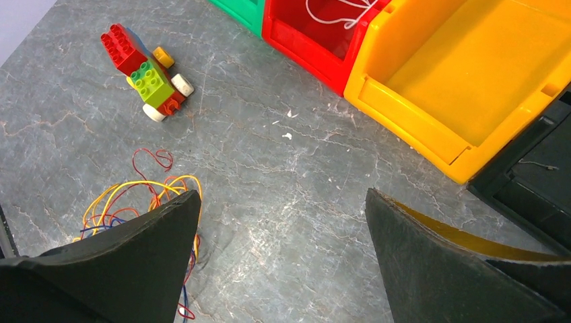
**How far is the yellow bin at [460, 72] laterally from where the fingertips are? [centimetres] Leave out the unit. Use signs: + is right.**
15.9

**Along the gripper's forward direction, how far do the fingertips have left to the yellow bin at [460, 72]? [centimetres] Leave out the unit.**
14.4

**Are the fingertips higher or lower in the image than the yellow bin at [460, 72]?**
lower

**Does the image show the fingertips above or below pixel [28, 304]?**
above

